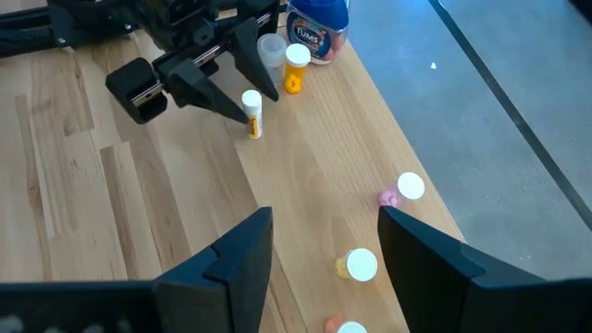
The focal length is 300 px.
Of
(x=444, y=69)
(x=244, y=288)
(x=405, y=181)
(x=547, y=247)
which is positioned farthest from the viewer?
(x=444, y=69)

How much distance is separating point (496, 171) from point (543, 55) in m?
0.937

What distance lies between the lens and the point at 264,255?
0.087 metres

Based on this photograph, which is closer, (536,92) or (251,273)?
(251,273)

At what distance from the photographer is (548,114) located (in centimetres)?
169.6

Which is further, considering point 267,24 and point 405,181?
point 267,24

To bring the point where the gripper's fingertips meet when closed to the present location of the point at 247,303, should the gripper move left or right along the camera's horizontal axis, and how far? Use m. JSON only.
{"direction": "left", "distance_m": 0.024}

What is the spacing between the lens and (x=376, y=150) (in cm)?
35.9

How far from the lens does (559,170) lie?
5.154ft

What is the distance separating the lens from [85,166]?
18.02 inches

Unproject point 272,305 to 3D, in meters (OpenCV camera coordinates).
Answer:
(-0.038, 0.181, 0.390)

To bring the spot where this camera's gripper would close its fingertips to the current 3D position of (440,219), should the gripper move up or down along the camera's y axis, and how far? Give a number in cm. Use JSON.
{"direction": "down", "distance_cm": 4.1}

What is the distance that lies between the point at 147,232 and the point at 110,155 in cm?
14.0

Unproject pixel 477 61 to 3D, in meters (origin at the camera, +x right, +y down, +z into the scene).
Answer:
(1.049, -0.629, 1.773)

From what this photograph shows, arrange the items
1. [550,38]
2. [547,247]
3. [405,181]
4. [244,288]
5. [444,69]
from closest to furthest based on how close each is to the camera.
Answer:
[244,288] < [405,181] < [547,247] < [444,69] < [550,38]

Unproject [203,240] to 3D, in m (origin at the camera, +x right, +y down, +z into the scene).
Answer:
(-0.144, 0.108, 0.442)

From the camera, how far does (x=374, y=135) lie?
0.366 m

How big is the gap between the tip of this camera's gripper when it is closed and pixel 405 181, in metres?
0.191

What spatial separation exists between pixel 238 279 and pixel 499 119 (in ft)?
6.380

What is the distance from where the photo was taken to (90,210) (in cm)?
43.6

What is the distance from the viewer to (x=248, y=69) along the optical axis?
303mm

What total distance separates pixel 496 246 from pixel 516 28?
144.7 cm

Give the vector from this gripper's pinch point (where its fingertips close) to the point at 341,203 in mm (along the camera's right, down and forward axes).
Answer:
(34, 21, 222)

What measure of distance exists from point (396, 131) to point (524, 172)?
5.129 ft

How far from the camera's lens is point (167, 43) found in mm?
274

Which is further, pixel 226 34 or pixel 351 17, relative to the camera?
pixel 351 17

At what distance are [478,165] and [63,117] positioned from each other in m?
1.664
